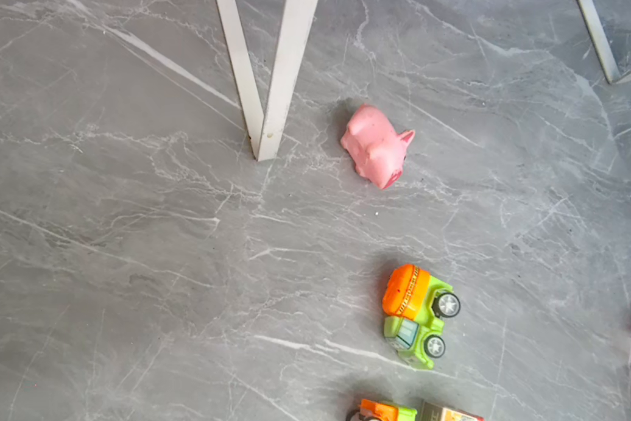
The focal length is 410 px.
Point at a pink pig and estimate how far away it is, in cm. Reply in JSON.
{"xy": [372, 144], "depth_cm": 23.6}
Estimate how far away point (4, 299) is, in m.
0.21
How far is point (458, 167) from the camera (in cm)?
27.7
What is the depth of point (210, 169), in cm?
24.6
